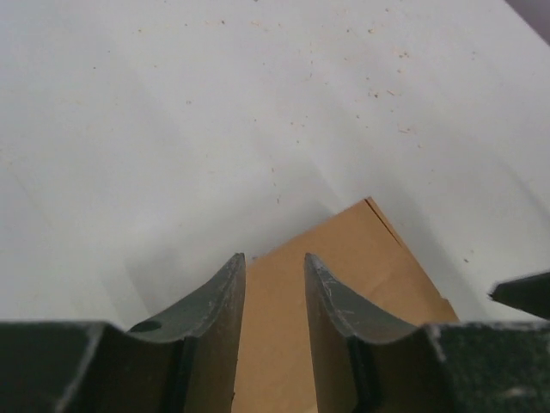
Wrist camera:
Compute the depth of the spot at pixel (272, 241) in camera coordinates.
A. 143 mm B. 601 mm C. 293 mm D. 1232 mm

C. 293 mm

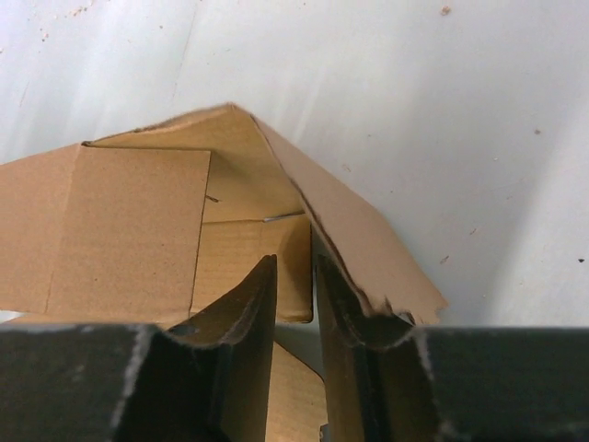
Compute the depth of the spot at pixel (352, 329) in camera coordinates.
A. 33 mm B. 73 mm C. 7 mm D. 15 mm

B. 73 mm

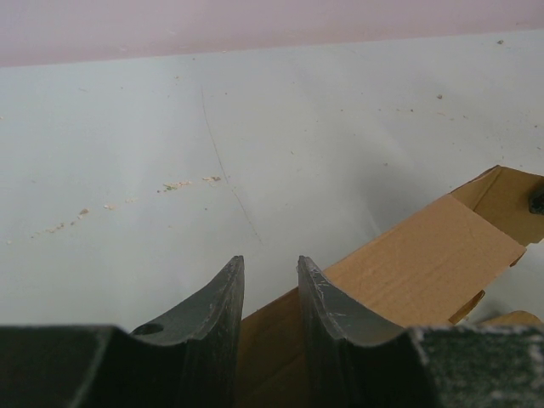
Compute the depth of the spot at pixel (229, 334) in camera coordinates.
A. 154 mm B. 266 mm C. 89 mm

C. 89 mm

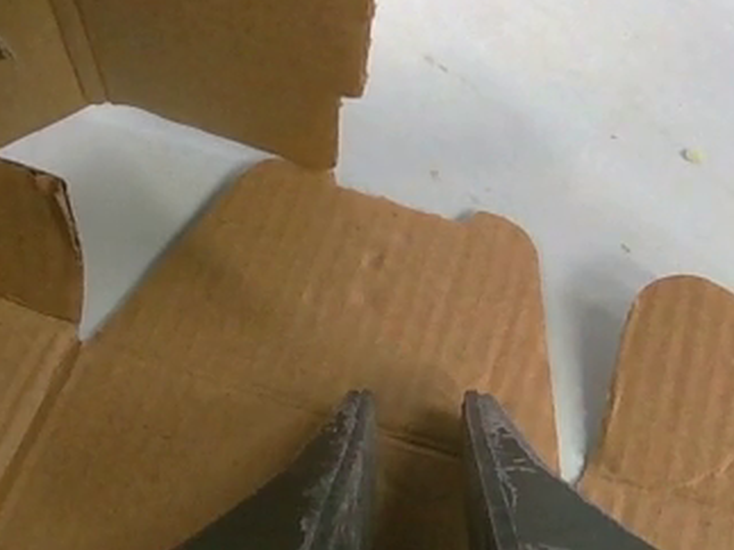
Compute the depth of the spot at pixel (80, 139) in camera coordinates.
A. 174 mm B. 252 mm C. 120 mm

A. 174 mm

